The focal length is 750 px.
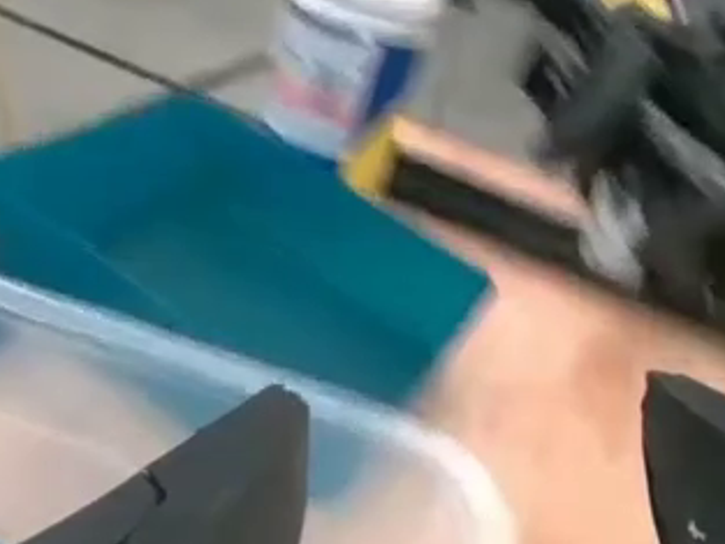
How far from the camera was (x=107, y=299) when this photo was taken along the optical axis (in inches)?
14.86

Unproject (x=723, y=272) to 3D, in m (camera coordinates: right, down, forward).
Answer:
(0.144, 0.000, 0.291)

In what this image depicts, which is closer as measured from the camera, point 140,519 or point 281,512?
point 140,519

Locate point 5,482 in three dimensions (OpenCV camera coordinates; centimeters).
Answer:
(-16.2, 9.6, 34.8)

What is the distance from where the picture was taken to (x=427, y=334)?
50.5 centimetres

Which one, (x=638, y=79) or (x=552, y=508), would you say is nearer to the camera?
(x=638, y=79)

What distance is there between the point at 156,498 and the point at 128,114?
1.441ft

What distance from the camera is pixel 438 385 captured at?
18.86 inches

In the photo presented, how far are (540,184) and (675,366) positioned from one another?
261 millimetres

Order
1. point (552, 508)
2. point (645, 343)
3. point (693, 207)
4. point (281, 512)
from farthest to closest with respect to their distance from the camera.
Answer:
point (645, 343)
point (552, 508)
point (693, 207)
point (281, 512)

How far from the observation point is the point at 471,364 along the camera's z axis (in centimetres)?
50.3

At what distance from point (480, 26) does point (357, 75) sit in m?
3.838

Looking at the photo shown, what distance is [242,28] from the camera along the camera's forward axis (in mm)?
3430

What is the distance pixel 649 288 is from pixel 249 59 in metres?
2.791

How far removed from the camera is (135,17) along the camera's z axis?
3.237 meters

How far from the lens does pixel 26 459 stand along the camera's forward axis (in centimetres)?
36.2

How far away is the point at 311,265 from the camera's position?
53.6 centimetres

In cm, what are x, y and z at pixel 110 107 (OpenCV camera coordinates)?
(-83.1, -54.4, 251.2)

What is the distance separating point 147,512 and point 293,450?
2.7 centimetres

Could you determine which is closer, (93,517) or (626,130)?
(93,517)

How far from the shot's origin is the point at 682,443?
89 mm

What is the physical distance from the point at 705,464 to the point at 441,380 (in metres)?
0.400

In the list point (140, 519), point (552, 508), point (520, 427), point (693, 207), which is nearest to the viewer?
point (140, 519)
